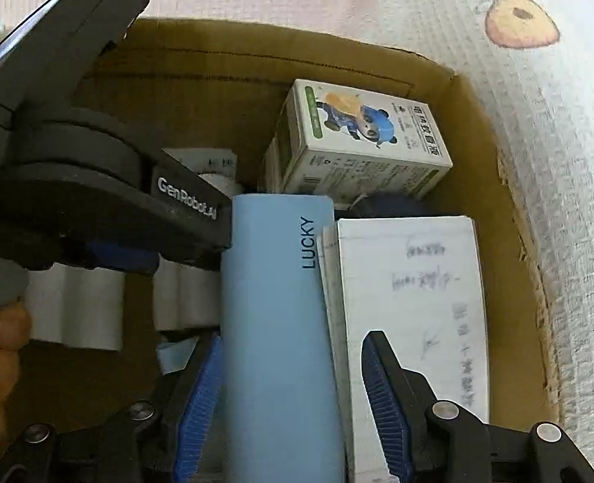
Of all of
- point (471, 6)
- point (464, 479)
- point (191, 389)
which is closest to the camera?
point (464, 479)

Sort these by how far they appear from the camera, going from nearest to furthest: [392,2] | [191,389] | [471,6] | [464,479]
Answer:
[464,479] → [191,389] → [471,6] → [392,2]

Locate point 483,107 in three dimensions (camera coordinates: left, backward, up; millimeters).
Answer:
(-118, -199, 85)

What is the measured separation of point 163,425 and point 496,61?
0.860ft

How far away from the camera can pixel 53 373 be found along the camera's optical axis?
0.680 ft

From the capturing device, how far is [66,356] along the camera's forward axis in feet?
0.71

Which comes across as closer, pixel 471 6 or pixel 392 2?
pixel 471 6

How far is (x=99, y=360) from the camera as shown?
222 mm

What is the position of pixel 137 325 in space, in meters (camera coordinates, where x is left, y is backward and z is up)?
(0.114, -0.239, -0.060)

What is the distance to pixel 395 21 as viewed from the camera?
320 millimetres

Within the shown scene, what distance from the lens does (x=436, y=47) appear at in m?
0.25

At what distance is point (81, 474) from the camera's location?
2.24 inches

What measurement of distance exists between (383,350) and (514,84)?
187 mm

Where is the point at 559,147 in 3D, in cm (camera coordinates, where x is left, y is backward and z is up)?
(-14.3, -15.7, 5.1)

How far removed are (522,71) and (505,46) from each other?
28 mm

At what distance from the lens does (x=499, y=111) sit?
7.39 inches

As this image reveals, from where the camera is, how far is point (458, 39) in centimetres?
23.0

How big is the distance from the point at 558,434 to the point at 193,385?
3.74 inches

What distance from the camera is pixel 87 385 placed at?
213 mm

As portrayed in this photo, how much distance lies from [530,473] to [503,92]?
0.21 metres

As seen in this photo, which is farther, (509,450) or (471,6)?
(471,6)

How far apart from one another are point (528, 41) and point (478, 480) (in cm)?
26.4
